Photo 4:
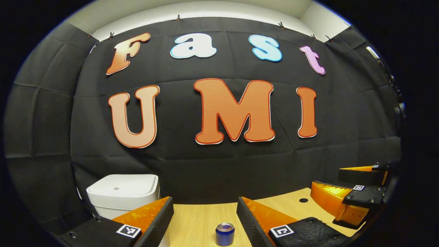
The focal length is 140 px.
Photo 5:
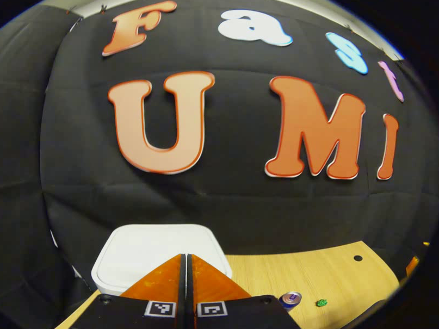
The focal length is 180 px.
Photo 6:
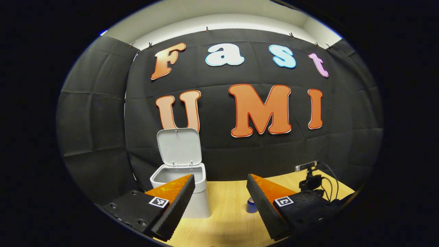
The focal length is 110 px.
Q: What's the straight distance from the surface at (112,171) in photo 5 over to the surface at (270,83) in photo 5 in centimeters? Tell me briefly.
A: Approximately 58.0 centimeters.
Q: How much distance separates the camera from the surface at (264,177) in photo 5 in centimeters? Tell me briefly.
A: Approximately 51.4 centimeters.
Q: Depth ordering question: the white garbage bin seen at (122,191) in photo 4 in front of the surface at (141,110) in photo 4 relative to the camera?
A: Yes.
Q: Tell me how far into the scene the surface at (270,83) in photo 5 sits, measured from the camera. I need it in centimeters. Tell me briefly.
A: 44.1 centimeters.
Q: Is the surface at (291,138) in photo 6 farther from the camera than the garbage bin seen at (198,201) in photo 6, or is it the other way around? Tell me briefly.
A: The surface at (291,138) in photo 6 lies farther out.
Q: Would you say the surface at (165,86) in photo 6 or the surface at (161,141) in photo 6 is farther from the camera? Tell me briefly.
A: The more distant is the surface at (165,86) in photo 6.
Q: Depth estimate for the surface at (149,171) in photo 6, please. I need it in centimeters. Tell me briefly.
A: Roughly 66.2 centimeters.
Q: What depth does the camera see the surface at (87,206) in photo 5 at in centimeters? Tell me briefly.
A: 47.6 centimeters, roughly.
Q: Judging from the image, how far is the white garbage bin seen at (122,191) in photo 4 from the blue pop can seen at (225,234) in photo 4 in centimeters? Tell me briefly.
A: Close to 35.4 centimeters.
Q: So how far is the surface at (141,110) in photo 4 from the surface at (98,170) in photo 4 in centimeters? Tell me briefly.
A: About 48.9 centimeters apart.
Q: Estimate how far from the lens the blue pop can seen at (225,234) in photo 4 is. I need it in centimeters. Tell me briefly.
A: Maybe 28.8 centimeters.
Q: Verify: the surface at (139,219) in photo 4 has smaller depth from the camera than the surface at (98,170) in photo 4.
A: Yes.
